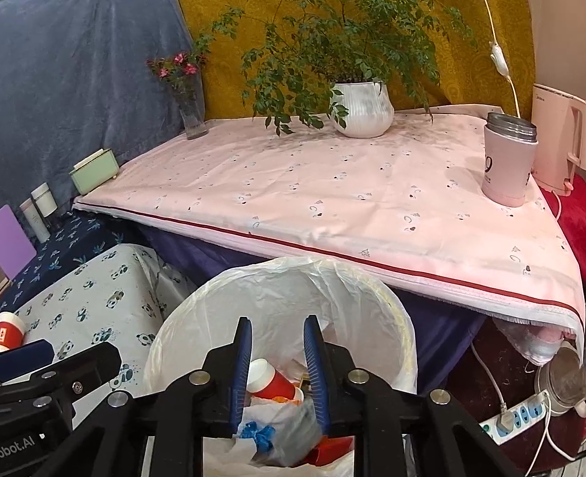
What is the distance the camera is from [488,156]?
310mm

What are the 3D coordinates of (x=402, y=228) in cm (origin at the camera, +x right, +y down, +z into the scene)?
(12.3, -1.3, 28.8)

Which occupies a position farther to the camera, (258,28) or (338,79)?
(258,28)

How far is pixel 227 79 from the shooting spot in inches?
38.68

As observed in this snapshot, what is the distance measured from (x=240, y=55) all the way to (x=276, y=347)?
3.304 feet

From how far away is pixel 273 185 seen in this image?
460 mm

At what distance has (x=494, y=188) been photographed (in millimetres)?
315

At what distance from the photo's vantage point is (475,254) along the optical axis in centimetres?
23.0

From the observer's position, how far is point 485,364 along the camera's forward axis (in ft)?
1.264

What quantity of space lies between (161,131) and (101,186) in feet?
1.423

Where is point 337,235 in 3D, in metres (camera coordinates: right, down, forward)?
(0.049, -0.003, 0.299)

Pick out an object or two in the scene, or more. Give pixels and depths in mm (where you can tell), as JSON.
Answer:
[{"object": "blue tape measure", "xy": [257, 431], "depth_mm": 266}, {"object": "grey pouch", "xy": [297, 434], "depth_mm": 258}, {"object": "potted plant", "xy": [363, 104], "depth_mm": 542}, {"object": "blender jug", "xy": [582, 359]}, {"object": "red paper cup", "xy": [270, 380], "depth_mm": 340}, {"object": "white-lined trash bin", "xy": [380, 302], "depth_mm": 249}]

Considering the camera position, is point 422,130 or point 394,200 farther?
point 422,130

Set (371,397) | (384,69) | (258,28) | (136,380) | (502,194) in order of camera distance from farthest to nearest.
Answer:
(258,28) > (384,69) > (502,194) > (136,380) > (371,397)

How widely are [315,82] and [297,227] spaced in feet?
1.493

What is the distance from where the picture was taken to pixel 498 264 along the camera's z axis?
0.691ft

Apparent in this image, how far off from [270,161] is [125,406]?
1.802 ft

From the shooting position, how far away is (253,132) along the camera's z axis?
845 mm
